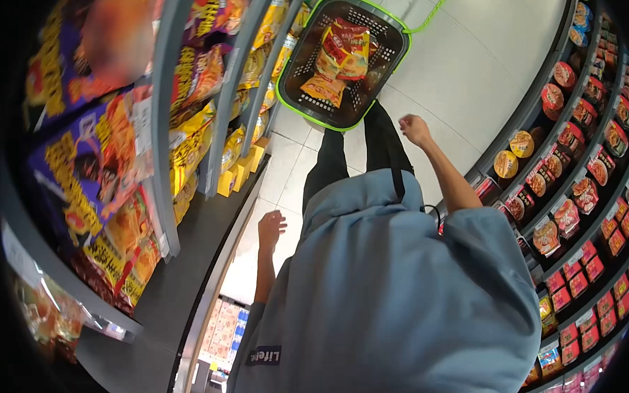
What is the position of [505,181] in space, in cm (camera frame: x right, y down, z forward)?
(135.8, -9.0, 108.7)

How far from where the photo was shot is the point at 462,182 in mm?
381

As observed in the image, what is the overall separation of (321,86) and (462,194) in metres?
0.84

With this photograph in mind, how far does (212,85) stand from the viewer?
436 millimetres

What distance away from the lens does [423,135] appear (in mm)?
483

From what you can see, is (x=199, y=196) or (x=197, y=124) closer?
(x=197, y=124)

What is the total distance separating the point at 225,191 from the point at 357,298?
95.5cm

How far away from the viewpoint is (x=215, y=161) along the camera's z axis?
689 mm

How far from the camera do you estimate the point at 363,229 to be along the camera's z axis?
35.0 centimetres

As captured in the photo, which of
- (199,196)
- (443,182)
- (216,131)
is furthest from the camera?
(199,196)

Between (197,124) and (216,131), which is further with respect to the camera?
(216,131)

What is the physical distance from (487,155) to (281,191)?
1613mm

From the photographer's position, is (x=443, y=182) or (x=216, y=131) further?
(x=216, y=131)

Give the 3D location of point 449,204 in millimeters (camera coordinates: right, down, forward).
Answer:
(292, 19, 402)

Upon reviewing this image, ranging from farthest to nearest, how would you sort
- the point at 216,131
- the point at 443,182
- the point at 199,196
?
the point at 199,196
the point at 216,131
the point at 443,182

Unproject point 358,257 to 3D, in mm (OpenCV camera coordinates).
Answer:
(59, 85, 286)

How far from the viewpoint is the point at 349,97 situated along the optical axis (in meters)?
1.00

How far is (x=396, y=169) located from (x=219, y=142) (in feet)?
1.77

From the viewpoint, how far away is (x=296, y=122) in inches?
51.34

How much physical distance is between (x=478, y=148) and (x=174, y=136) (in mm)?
1680

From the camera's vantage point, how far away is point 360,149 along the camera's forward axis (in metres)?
1.32

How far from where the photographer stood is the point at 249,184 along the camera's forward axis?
1.21 meters

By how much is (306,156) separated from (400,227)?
1.21 m
